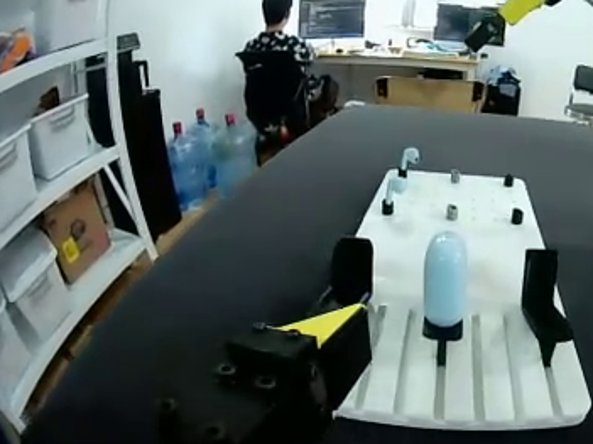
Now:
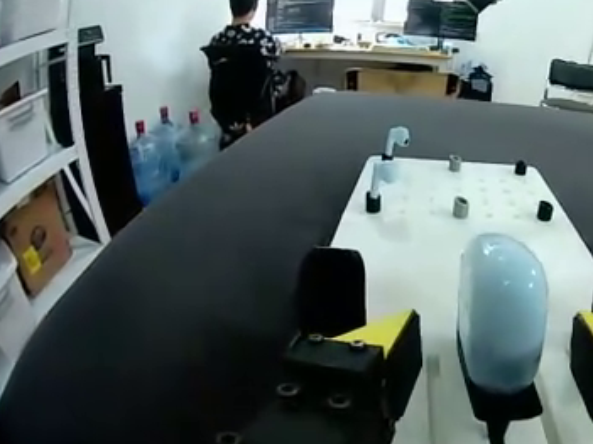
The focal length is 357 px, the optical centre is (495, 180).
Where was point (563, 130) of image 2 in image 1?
[564, 145]
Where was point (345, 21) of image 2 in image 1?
[376, 26]
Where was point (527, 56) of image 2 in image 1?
[555, 61]
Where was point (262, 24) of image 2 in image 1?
[295, 30]
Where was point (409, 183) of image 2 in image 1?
[417, 191]
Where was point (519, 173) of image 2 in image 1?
[507, 185]
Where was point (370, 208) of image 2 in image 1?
[385, 211]
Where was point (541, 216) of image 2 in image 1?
[514, 221]
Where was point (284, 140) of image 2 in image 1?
[319, 153]
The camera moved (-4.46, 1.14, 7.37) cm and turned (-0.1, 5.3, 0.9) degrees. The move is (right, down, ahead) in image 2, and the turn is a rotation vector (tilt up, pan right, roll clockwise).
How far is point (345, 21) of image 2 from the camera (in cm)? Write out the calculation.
Same point in image 1: (376, 26)
Lens distortion: too large to triangulate
Estimated depth: about 242.2 cm
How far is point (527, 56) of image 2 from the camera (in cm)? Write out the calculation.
Same point in image 1: (555, 61)
Lens distortion: too large to triangulate
Estimated depth: about 272.3 cm
